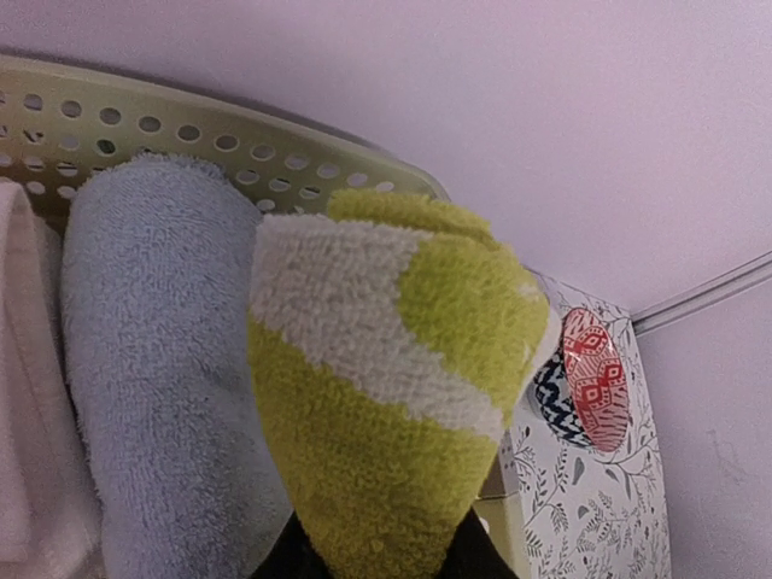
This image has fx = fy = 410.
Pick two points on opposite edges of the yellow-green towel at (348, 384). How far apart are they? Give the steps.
Actual size ~ 4.6 cm
Endpoints: (253, 384), (525, 384)
Apparent size = 525 - 253 = 272 px
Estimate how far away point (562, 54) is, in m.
0.17
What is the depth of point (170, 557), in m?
0.08
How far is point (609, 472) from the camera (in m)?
0.35
